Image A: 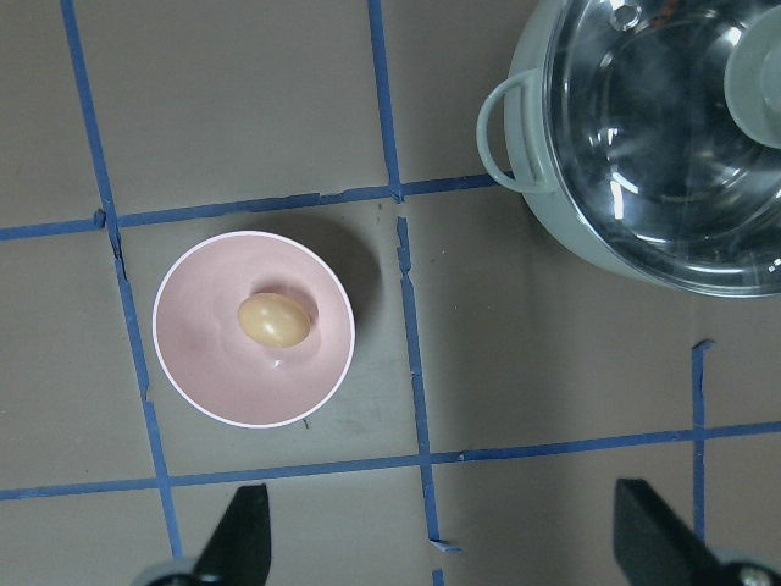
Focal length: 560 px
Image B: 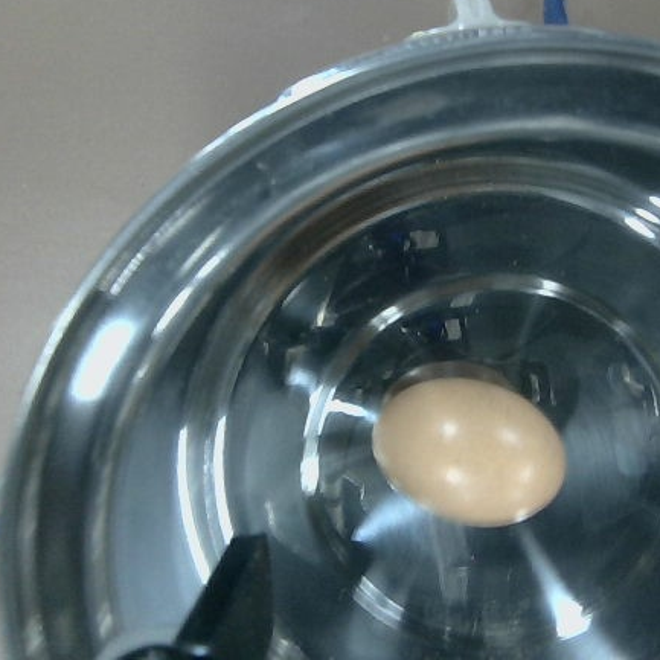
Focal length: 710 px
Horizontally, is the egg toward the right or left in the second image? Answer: Right
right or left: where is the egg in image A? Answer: Left
